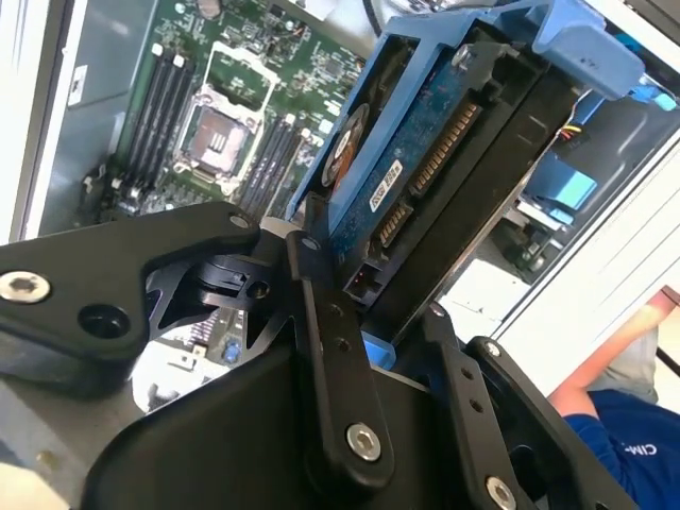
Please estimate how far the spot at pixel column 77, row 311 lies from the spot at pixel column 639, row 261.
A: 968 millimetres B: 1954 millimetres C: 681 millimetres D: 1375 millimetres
C
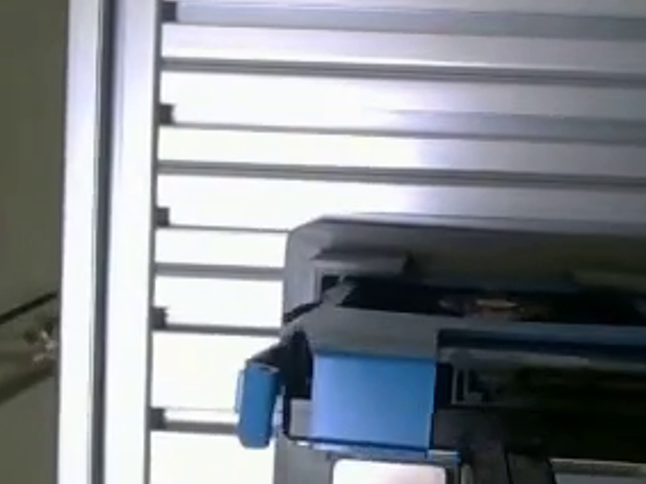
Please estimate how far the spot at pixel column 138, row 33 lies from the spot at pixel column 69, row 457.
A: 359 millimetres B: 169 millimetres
B
